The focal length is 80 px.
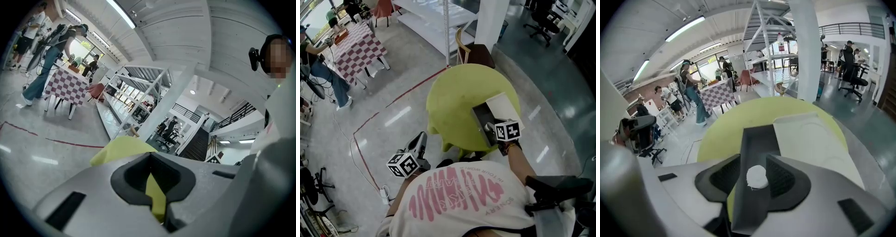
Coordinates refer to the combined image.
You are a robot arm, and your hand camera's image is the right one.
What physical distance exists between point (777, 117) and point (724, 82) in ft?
4.985

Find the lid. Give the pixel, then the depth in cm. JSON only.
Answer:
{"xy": [815, 138], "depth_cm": 15.1}

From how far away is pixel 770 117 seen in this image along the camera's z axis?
0.367m

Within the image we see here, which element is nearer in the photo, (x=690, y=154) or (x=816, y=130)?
(x=816, y=130)

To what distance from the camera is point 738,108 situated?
0.497 metres

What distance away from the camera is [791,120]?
21.2cm

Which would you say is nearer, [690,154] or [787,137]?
[787,137]

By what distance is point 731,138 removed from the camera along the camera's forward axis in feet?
1.057

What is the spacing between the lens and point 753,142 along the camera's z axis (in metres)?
0.270

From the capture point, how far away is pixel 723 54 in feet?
14.741

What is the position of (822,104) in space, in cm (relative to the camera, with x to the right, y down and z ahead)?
(127.8, -24.3, 94.8)

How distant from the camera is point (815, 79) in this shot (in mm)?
773

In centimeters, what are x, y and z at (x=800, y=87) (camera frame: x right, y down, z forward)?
(82.1, -49.2, 99.4)

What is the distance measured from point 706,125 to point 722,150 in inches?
77.04

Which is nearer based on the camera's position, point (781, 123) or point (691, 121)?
point (781, 123)

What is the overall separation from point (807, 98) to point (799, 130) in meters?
1.155

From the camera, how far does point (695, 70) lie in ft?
15.658

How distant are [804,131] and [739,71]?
605.5 cm
